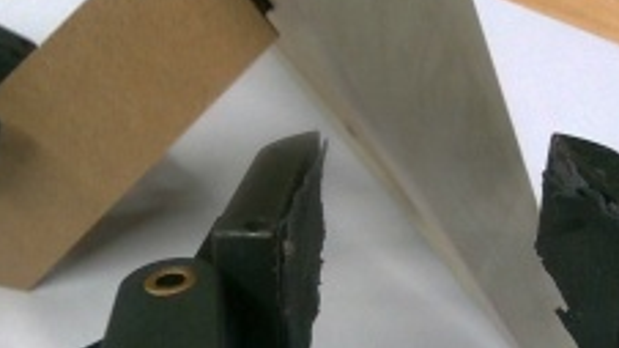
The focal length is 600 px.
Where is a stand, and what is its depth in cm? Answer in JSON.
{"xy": [83, 127], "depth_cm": 18.7}
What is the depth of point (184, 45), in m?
0.168
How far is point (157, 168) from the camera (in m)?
0.281
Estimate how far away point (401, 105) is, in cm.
11.8
